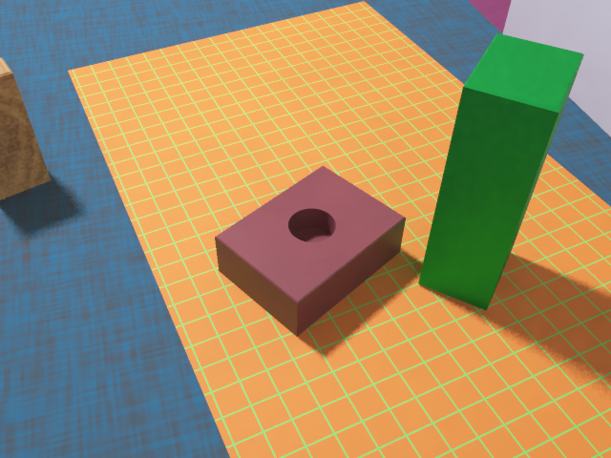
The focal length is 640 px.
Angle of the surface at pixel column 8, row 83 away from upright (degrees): 0°
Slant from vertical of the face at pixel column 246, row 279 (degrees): 0°
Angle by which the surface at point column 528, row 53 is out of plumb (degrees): 90°
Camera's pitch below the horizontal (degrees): 46°
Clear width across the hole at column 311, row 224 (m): 0.02 m
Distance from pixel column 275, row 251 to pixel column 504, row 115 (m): 0.10 m
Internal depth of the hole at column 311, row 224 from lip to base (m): 0.01 m
